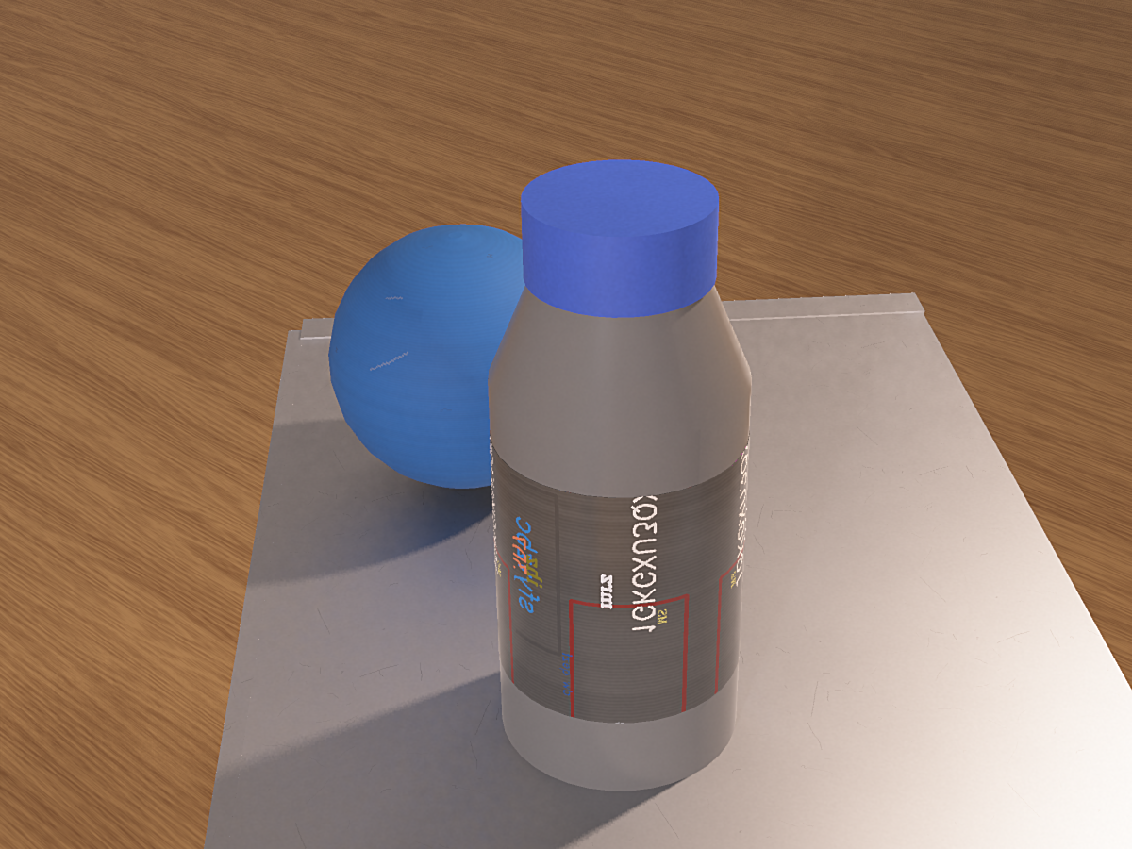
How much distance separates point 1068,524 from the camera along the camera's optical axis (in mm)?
1297

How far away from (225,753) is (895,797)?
0.382 ft

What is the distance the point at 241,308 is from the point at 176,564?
428 mm

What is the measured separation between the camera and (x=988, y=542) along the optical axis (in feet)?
1.159

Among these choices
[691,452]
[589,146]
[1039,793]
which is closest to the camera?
[691,452]

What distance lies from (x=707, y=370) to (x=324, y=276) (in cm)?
147.0

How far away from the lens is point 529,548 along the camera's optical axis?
0.893 feet

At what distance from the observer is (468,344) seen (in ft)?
1.111

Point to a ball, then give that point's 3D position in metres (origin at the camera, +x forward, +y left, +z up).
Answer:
(426, 350), at (0.339, 0.028, 0.015)

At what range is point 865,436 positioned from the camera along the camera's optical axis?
39.1 cm

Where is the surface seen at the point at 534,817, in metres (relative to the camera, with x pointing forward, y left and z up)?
(0.285, 0.005, -0.066)

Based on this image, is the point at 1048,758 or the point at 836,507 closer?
the point at 1048,758

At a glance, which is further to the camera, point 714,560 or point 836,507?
point 836,507

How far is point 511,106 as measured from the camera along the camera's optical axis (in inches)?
83.44

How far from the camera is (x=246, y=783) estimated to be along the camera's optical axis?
29.3 cm

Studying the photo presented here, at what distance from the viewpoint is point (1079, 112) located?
2.070 m

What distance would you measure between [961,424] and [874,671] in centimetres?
9.7

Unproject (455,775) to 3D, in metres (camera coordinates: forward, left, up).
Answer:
(0.294, 0.019, -0.061)
